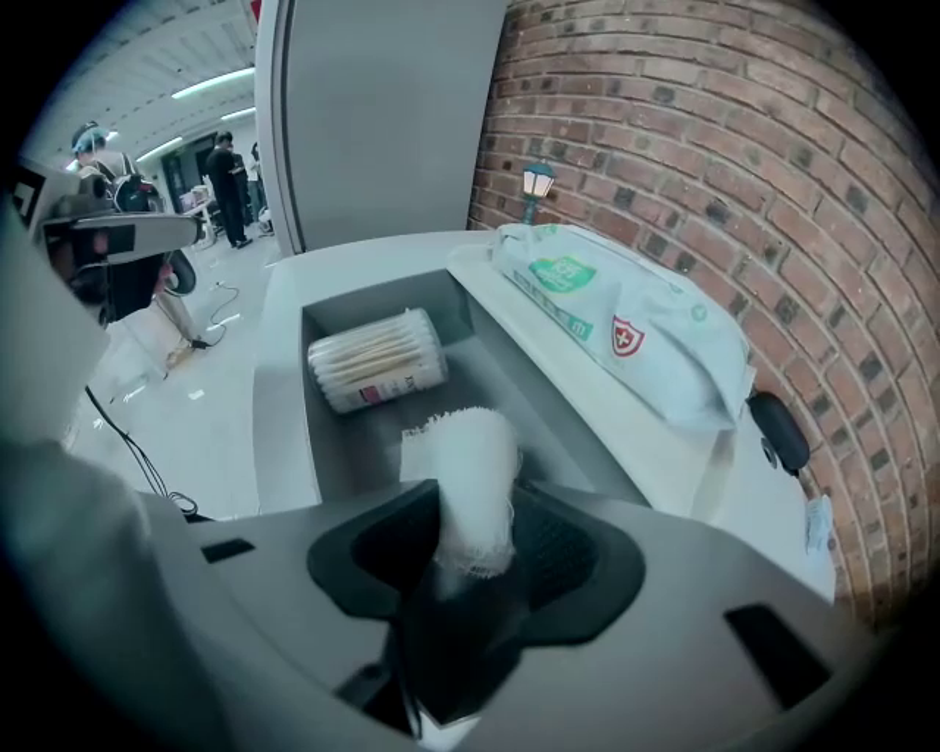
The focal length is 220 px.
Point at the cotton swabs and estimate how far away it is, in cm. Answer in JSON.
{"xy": [376, 360], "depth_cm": 12.5}
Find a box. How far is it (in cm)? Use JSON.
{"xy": [279, 419], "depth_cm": 14.0}
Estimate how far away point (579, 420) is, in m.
0.11
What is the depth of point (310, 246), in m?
0.44
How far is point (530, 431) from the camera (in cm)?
15.7
